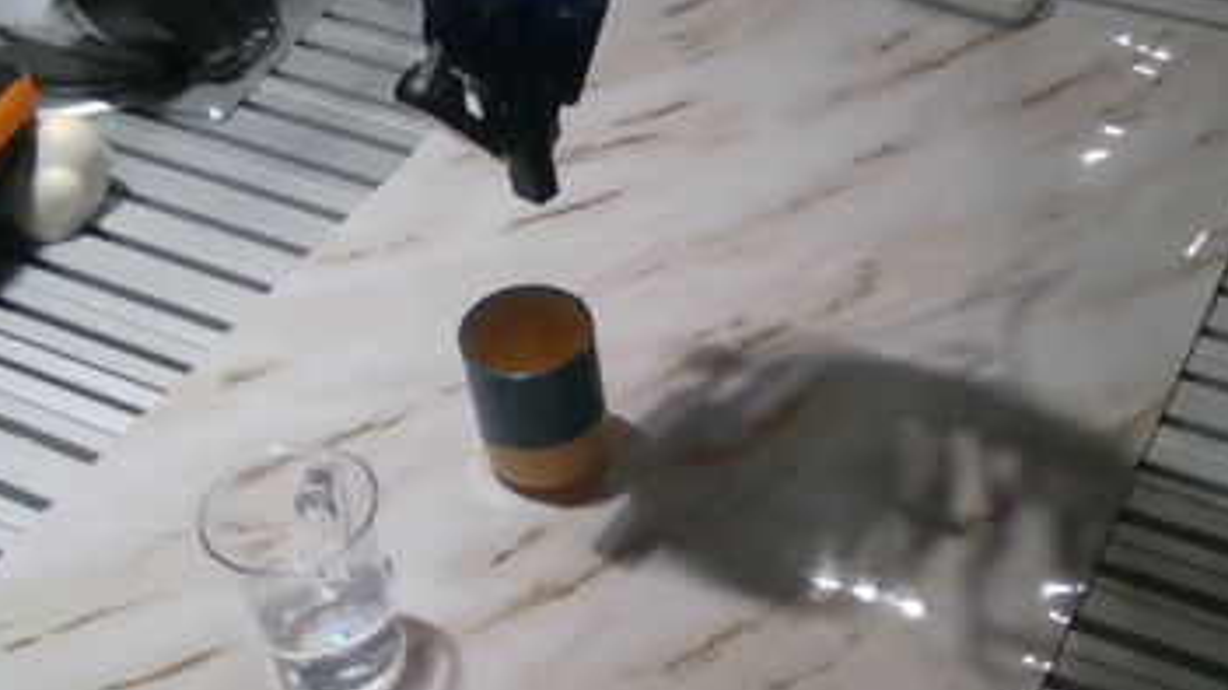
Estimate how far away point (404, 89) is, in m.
0.75
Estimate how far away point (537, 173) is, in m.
0.82
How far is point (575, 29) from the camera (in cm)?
80.9
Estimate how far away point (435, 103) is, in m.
0.75
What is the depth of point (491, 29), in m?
0.76
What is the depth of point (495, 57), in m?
0.77
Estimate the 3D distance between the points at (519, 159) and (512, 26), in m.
0.08
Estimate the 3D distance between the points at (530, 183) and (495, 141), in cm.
4.4
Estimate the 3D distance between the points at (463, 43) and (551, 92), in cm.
6.7
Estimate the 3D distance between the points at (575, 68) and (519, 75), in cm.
4.4
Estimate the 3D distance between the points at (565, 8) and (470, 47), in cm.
7.1
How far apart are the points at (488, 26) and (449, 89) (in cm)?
3.4
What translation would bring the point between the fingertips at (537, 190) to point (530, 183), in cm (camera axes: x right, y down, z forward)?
-0.1, 0.0, -1.7
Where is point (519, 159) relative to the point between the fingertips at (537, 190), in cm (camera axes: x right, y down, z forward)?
-0.5, -1.0, -3.0
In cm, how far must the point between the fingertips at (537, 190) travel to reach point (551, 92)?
5.8
